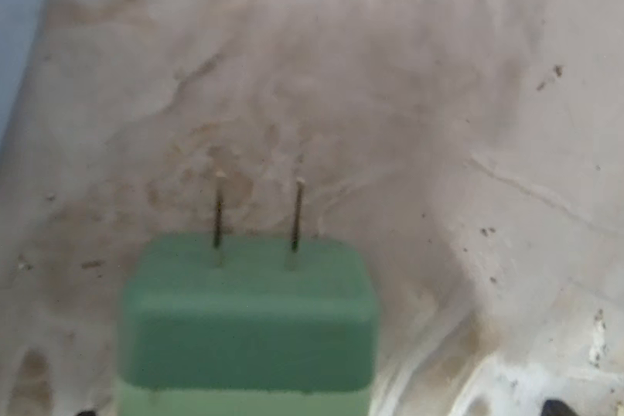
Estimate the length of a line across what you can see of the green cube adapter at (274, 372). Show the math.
Physical span ~ 3.9 cm
Edges: (118, 376), (374, 371)
Span in pixels = sqrt((374 - 118)**2 + (376 - 371)**2) = 256 px
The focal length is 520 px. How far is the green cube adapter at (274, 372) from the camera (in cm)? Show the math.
Distance = focal length * physical span / span in pixels = 520 * 3.9 / 256 = 7.9 cm
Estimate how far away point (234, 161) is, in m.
0.100
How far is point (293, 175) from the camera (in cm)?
10.2
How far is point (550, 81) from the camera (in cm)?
10.3
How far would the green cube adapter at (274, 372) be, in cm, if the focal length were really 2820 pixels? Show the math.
Distance = focal length * physical span / span in pixels = 2820 * 3.9 / 256 = 43.0 cm
